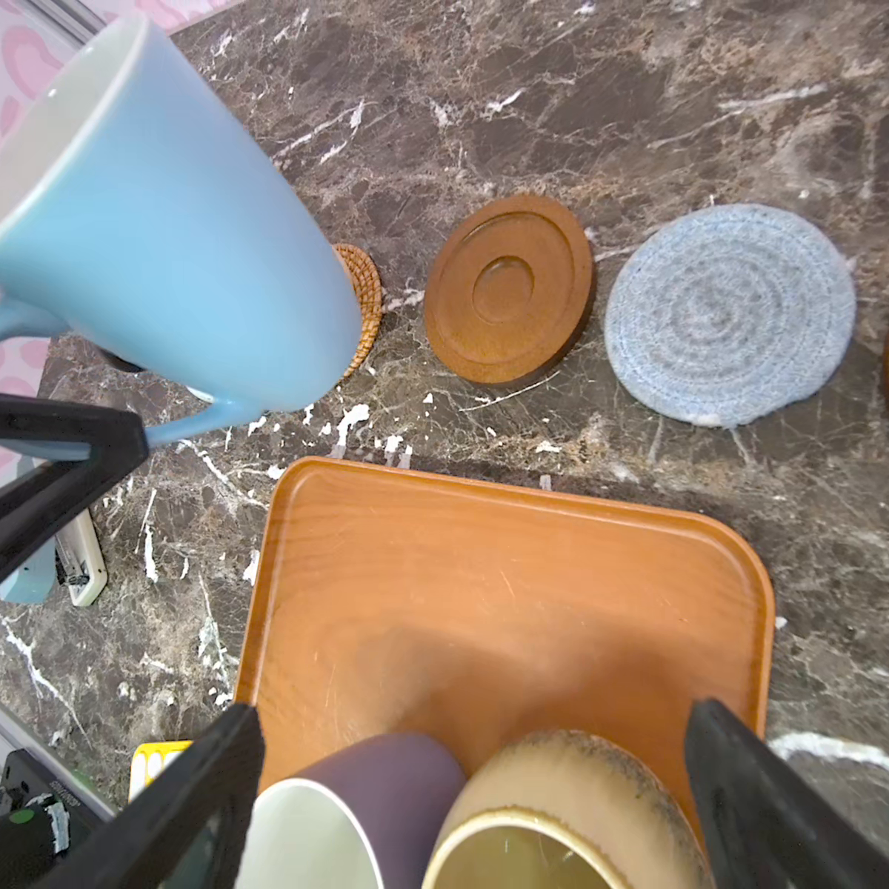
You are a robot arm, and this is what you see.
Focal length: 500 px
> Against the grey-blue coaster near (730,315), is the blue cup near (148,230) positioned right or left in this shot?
left
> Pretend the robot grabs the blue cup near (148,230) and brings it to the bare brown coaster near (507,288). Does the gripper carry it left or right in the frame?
right
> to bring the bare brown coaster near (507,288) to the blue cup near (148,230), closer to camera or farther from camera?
closer
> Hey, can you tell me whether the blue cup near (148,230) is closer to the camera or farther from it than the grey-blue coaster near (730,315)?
closer
